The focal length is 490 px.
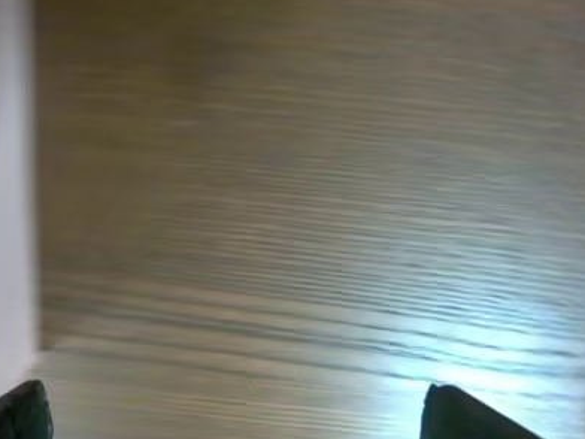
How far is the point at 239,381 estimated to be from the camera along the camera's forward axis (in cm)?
19.4

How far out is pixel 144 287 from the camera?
0.179 metres

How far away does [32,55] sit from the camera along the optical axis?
151 mm

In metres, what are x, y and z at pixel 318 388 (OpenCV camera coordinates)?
(0.010, 0.069, 0.196)

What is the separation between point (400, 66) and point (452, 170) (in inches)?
1.54

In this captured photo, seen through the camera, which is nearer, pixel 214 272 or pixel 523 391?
pixel 214 272

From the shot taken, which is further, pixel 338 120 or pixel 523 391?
pixel 523 391

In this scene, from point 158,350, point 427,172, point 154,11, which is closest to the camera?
point 154,11

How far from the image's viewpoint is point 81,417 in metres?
0.198

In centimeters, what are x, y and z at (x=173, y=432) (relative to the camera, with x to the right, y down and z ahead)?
(-5.1, 9.2, 20.2)

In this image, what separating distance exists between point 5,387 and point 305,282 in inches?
5.28

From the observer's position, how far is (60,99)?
0.155 m

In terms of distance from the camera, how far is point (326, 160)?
6.52 inches

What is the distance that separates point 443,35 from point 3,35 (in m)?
0.139

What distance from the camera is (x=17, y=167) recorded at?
16.2 cm

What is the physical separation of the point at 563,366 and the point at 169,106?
176mm

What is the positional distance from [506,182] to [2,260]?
183 mm

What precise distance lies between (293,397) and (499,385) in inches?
3.19

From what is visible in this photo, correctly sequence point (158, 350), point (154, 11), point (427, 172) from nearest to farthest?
1. point (154, 11)
2. point (427, 172)
3. point (158, 350)

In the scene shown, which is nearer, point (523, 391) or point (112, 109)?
point (112, 109)

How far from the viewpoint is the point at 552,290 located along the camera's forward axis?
0.184m

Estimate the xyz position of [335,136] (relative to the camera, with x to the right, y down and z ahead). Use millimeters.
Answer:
(14, -27, 163)

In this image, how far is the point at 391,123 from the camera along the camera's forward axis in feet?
0.532
